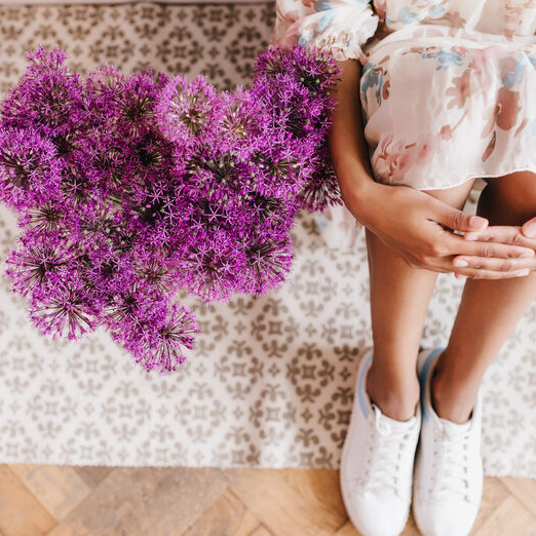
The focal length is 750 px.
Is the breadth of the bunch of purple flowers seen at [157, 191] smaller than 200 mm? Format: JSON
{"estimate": false}
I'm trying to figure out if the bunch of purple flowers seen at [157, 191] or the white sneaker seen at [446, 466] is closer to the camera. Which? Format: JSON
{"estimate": "bunch of purple flowers"}
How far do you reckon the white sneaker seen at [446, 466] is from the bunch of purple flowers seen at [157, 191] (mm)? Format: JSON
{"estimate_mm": 609}
